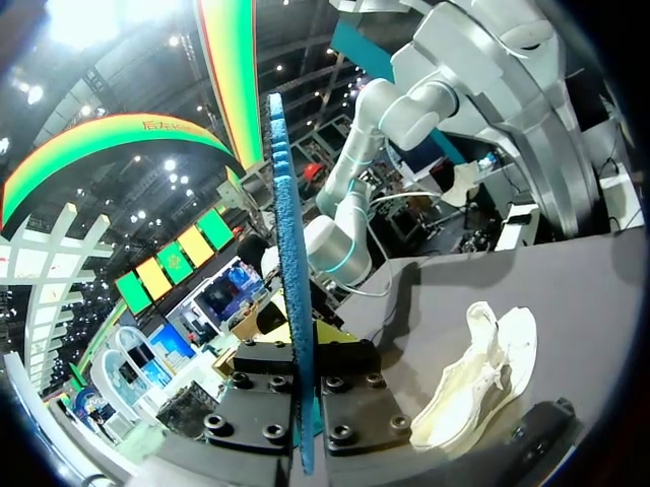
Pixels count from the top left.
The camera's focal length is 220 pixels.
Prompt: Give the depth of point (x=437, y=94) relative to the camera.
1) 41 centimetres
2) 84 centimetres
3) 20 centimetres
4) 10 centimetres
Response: 1

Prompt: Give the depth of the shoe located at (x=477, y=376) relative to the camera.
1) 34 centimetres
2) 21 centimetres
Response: 2

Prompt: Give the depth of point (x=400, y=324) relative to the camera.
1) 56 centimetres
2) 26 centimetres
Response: 1

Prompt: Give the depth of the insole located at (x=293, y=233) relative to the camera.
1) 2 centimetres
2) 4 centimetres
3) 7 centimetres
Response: 3

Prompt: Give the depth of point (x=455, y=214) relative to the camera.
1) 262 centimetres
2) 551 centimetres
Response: 1

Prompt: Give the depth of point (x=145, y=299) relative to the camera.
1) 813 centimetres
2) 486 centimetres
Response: 2

